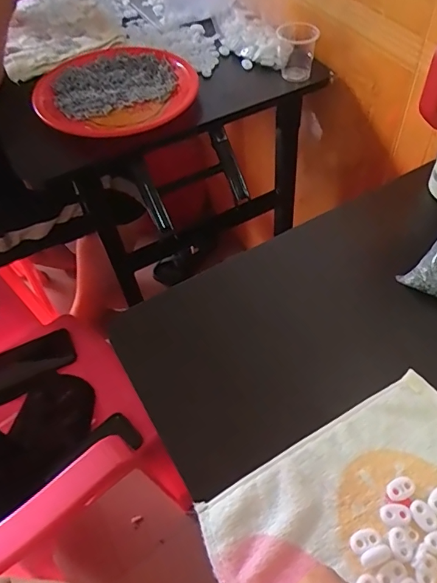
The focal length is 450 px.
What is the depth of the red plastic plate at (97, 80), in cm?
67.7
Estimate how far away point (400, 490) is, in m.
0.346
